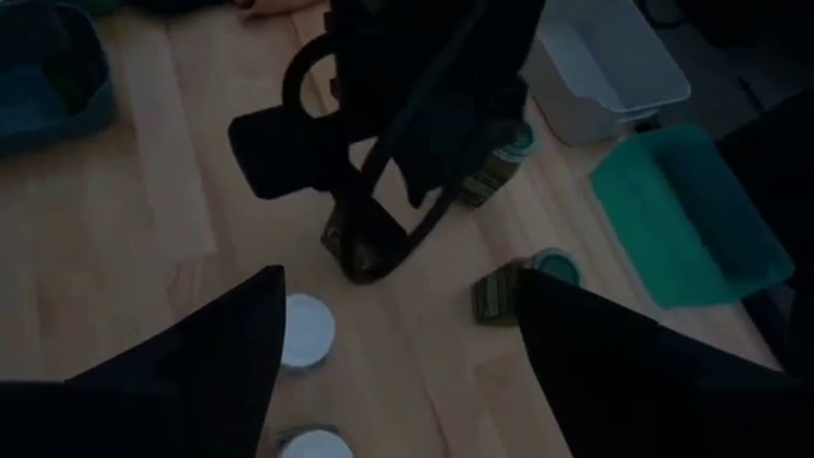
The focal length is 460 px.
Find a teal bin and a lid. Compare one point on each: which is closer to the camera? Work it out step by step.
Teal bin: pixel (698, 241), depth ~ 53.0 cm
Lid: pixel (310, 317), depth ~ 29.1 cm
Comparison: 29.1 < 53.0
Closer to the camera: lid
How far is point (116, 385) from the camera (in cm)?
5.6
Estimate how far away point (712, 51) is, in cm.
213.9
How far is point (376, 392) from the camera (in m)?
0.39
